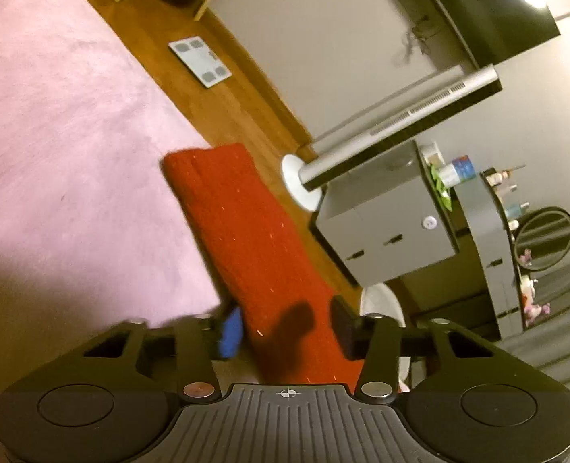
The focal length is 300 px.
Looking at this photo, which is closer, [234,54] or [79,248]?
[79,248]

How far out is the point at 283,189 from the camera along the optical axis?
49.71 inches

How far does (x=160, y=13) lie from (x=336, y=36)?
85.7cm

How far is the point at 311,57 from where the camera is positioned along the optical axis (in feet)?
4.22

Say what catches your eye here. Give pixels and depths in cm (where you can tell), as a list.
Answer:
- grey drawer cabinet (387,229): 116.2 cm
- bathroom scale (200,62): 112.7 cm
- tower fan (399,125): 107.4 cm
- white round rug (381,306)

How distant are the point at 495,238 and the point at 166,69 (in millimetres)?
1491

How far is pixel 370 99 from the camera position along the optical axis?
4.344 ft

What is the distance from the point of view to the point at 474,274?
1587 millimetres

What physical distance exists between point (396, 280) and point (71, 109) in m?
1.87

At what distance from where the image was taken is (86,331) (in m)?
0.09

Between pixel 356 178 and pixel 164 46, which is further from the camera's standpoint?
pixel 356 178

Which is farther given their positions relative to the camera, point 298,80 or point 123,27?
point 298,80

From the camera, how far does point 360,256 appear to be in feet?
4.18

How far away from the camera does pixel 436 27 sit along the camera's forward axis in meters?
1.00

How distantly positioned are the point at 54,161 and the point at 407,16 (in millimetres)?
1476

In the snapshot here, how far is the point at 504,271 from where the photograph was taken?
1.10 metres

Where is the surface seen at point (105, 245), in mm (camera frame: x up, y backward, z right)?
(-6, -110, -75)

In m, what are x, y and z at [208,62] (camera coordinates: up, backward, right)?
(0.757, -1.172, -0.344)
